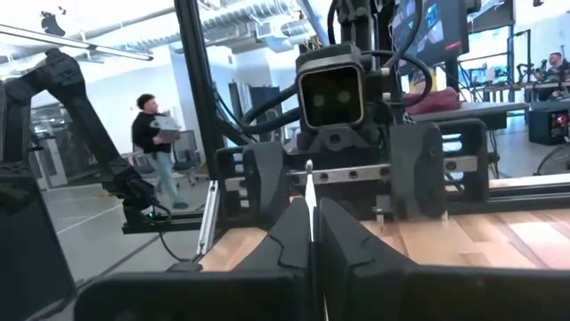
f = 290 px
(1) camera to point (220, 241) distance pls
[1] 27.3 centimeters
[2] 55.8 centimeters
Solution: 2
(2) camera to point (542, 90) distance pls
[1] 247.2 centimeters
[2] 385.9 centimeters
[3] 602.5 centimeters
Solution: 2
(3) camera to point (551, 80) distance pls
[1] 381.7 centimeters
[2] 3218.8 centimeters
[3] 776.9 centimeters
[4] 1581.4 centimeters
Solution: 1
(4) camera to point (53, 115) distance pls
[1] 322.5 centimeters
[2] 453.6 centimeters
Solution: 2
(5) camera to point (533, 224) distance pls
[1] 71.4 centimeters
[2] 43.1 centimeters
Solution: 2
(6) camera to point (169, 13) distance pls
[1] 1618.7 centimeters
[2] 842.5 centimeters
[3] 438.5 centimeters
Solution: 3
